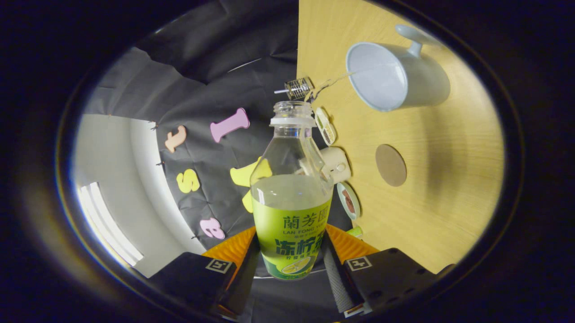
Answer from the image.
the round brown coaster at (390, 164) observed depth ... 29.3 centimeters.
the bottle at (291, 198) observed depth ... 8.5 centimeters.
point (326, 94) observed depth ... 50.8 centimeters.
point (305, 259) observed depth ... 10.0 centimeters.
point (348, 133) observed depth ... 47.6 centimeters.
point (395, 227) observed depth ... 30.8 centimeters.
depth to point (362, 114) ... 33.5 centimeters.
point (295, 255) distance from viewpoint ... 9.4 centimeters.
